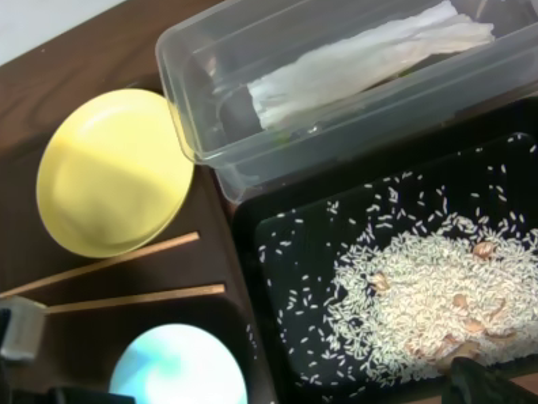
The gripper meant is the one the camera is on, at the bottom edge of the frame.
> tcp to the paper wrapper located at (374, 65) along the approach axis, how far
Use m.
Still 0.352 m.
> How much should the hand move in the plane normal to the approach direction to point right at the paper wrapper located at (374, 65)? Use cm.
To line the gripper up with the paper wrapper located at (374, 65) in its own frame, it should move 13.7 cm right and 4.4 cm up.
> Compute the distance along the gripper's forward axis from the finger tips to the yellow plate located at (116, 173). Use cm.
About 38.9 cm along the axis.
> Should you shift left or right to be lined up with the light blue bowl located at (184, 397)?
It's left for the light blue bowl located at (184, 397).
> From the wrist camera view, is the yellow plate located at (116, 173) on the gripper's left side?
Yes.
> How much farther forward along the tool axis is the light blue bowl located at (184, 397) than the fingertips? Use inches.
Something like 8.7 in.
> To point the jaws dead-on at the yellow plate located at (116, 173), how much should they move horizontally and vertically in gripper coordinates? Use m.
To line the gripper up with the yellow plate located at (116, 173) in its own frame, it should move 0.116 m left and 0.068 m down.
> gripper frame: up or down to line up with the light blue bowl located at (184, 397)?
In the gripper's frame, pointing straight at the light blue bowl located at (184, 397) requires the gripper to move down.
